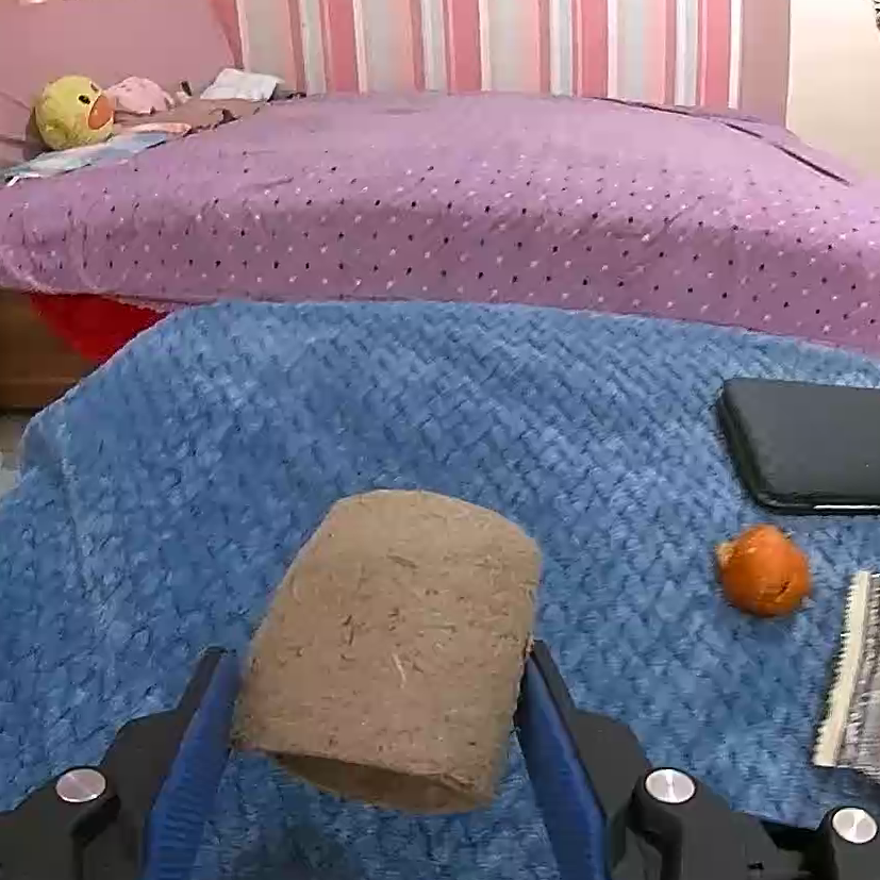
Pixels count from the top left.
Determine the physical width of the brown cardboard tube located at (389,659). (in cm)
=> 4.8 centimetres
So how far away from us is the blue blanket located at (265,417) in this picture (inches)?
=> 12.1 inches
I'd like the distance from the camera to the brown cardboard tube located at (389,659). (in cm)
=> 10.5 centimetres
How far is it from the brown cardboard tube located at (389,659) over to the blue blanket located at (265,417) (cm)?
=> 22.0 centimetres
